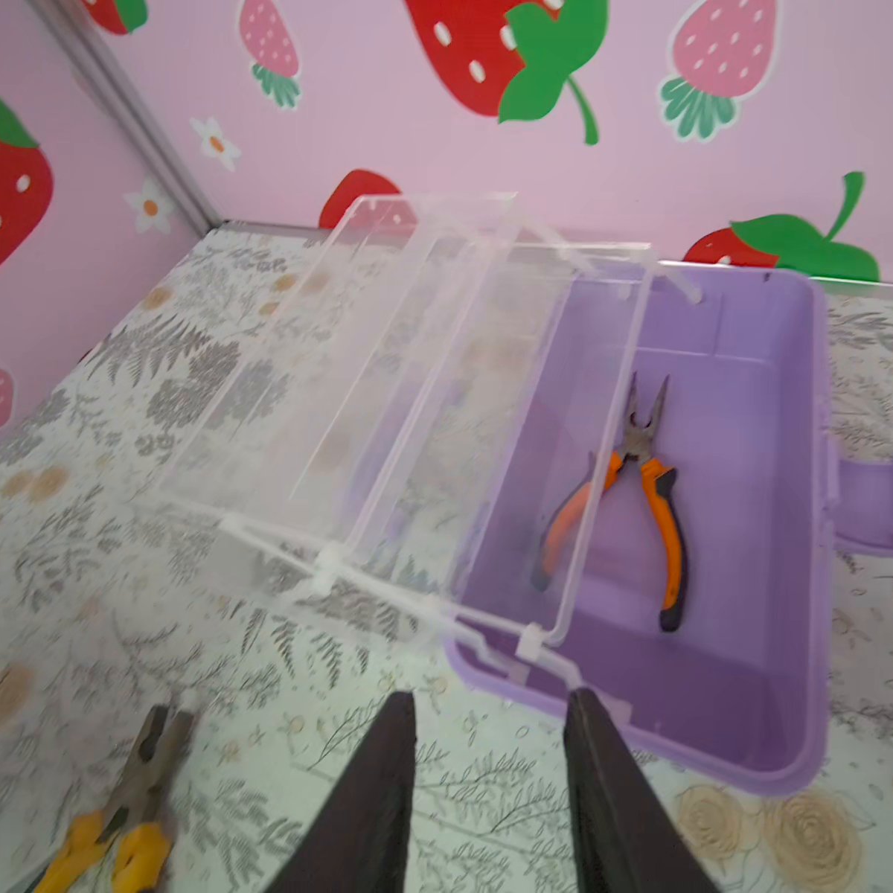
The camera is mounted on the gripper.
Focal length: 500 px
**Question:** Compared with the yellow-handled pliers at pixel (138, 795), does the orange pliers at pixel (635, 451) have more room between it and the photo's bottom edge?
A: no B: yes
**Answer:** B

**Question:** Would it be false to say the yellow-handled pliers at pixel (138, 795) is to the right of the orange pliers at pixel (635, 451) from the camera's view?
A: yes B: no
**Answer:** A

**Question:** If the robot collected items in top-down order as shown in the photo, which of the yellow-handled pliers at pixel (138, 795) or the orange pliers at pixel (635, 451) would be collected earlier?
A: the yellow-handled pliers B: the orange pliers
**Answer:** B

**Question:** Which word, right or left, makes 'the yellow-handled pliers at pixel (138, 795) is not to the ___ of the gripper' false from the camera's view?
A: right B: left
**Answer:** B

